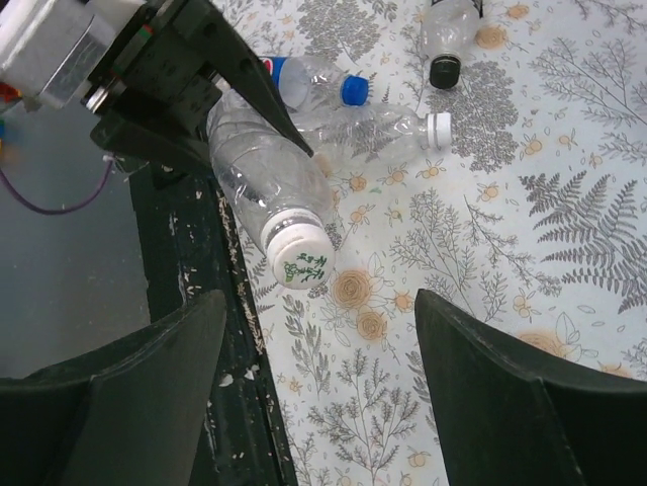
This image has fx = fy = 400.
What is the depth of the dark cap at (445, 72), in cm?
38.8
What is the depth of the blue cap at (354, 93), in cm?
41.4
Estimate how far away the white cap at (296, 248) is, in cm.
18.5
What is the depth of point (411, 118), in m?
0.377
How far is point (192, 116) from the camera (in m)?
0.276
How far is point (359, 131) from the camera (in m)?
0.452
